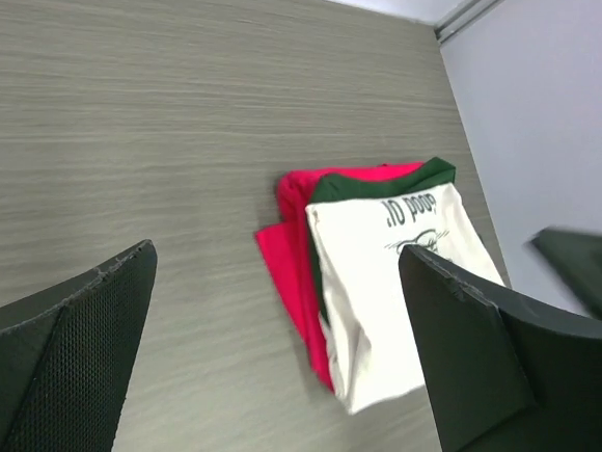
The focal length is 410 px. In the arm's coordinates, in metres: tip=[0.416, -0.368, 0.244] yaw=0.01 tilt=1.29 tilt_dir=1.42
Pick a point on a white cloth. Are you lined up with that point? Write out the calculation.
White cloth: at (360, 234)
Spot straight below the gripper: (152, 316)
Gap right in the picture ~ 0.165 m
Gap up in the picture ~ 0.075 m
Picture right, in the arm's axes = (cos(yaw), sin(yaw)) = (cos(0.01), sin(0.01)) = (1.000, 0.010)
Picture up, in the arm's axes = (-sin(yaw), cos(yaw)) = (-0.010, 1.000)
Move = gap right * picture right + gap up * picture up = 0.165 * (1.000, 0.010) + 0.075 * (-0.010, 1.000) = (0.164, 0.077) m
Goal = tip + move = (0.416, -0.368) + (0.164, 0.077) = (0.580, -0.291) m
Distance to move = sqrt(0.164**2 + 0.077**2) = 0.181 m
Lined up (within 0.02 m)? 0.181 >= 0.02, so no
